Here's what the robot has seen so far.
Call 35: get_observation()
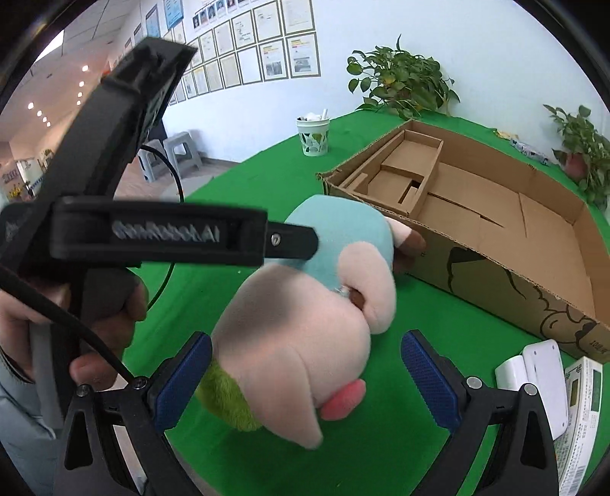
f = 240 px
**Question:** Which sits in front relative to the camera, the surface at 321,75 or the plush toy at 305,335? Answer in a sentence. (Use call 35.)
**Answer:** In the comparison between the surface at 321,75 and the plush toy at 305,335, the closer to the camera is the plush toy at 305,335.

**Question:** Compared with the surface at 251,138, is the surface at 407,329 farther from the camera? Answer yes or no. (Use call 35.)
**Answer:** no

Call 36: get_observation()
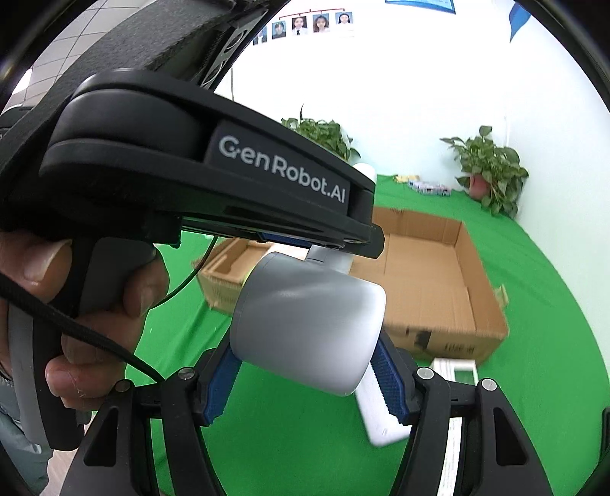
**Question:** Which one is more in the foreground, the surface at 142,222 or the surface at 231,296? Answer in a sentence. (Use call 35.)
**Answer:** The nearer to the camera, of the surface at 142,222 and the surface at 231,296, is the surface at 142,222.

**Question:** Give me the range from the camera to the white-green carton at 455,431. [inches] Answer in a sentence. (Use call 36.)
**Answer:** The z-distance from the camera to the white-green carton at 455,431 is 5.9 inches.

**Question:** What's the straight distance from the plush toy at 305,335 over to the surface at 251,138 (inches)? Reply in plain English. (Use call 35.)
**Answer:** Straight-line distance, the plush toy at 305,335 to the surface at 251,138: 80.0 inches.

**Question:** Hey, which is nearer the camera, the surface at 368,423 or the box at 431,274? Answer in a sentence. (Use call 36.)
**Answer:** Of the surface at 368,423 and the box at 431,274, nearest the camera position is the surface at 368,423.

